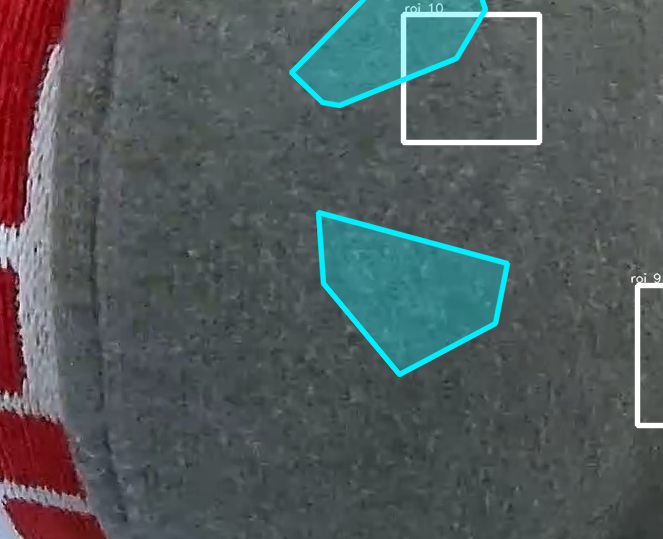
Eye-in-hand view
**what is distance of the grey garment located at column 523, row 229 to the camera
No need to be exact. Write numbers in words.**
Seven centimetres

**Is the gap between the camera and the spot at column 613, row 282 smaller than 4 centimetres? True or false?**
False

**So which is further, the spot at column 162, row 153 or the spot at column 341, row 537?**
The spot at column 341, row 537

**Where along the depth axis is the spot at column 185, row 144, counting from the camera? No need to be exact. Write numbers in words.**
Seven centimetres

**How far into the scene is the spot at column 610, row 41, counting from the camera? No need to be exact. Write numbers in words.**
Seven centimetres

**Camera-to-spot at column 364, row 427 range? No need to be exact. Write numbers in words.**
Eight centimetres

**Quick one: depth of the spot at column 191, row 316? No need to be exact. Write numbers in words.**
Seven centimetres

